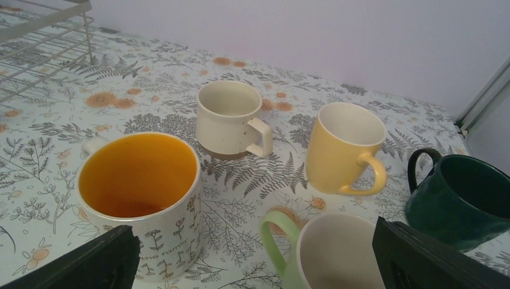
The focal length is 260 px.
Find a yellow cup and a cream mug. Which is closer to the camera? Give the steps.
Yellow cup: at (342, 165), depth: about 29.5 cm
Cream mug: at (231, 126), depth: about 32.6 cm
Comparison: 29.5 < 32.6
Answer: yellow cup
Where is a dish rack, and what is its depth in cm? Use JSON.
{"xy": [39, 52], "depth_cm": 52.4}
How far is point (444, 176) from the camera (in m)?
0.312
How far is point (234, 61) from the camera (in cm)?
59.3
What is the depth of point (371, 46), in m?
0.516
